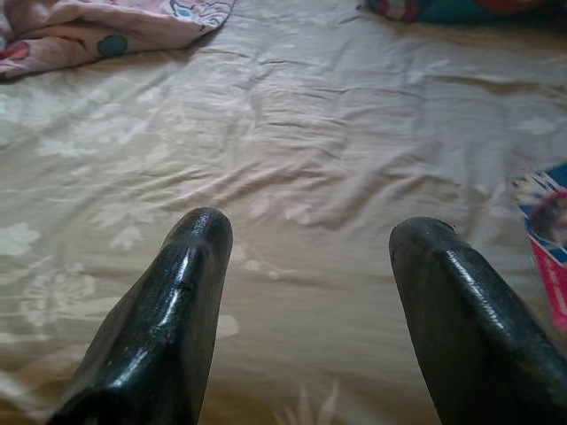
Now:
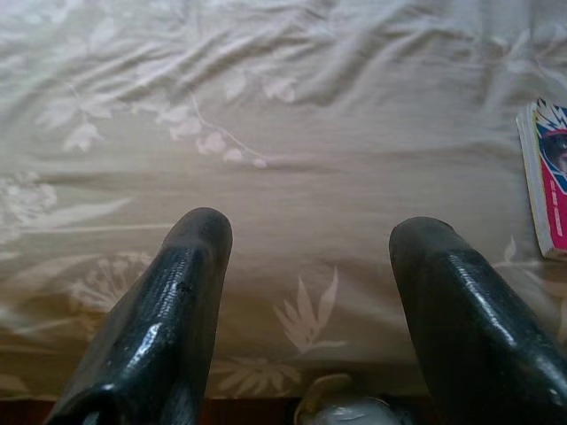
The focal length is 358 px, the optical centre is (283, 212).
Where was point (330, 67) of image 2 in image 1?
[340, 198]
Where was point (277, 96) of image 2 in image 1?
[294, 219]
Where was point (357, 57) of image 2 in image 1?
[362, 192]
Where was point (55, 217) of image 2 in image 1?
[92, 305]
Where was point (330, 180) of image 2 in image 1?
[334, 295]
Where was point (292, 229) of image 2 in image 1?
[298, 338]
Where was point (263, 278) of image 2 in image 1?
[268, 382]
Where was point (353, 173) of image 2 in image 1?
[355, 291]
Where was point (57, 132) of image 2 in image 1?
[106, 231]
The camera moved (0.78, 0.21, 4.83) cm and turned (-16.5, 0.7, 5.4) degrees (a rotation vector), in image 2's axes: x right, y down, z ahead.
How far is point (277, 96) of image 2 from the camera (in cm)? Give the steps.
Same point in image 1: (294, 219)
Lens distortion: small
With the camera's turn undone = (294, 219) rotated by (16.5, -0.7, -5.4) degrees = (286, 113)
Parallax in y = 113 - 96 = 17 px
Pixels from centre = 113 - 212 = -99 px
Depth = (focal length · move down - pixels from centre · move ahead) / parallax = (358 · 0.21 - (-99) · 4.83) / 17 = (75.18 - (-478.17)) / 17 = 553.35 / 17 = 32.6 cm
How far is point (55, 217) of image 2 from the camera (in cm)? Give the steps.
Same point in image 1: (92, 305)
Lens distortion: small
With the camera's turn undone = (92, 305) rotated by (16.5, -0.7, -5.4) degrees = (98, 217)
Parallax in x = 98 - 55 = 43 px
Pixels from centre = 98 - 283 = -185 px
Depth = (focal length · move right - pixels from centre · move ahead) / parallax = (358 · 0.78 - (-185) · 4.83) / 43 = (279.24 - (-893.55)) / 43 = 1172.79 / 43 = 27.3 cm
